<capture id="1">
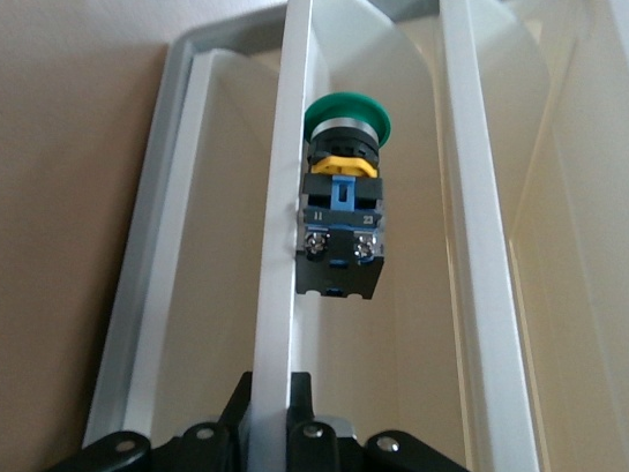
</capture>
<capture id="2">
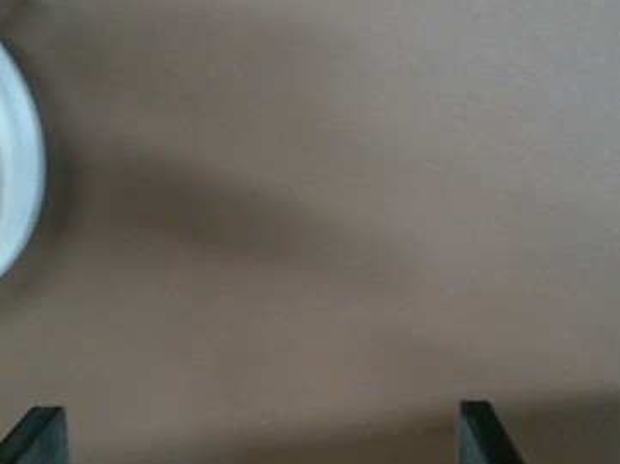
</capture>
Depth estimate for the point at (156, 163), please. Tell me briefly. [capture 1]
About 0.203 metres.
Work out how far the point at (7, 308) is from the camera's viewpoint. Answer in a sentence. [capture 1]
It's about 0.142 metres away.
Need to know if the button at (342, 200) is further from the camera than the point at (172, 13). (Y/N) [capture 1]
N
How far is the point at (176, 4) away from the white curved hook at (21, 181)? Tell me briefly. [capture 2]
roughly 0.094 metres
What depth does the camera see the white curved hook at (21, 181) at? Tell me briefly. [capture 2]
0.263 metres from the camera.
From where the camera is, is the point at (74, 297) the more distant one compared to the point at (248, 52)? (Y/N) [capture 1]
N
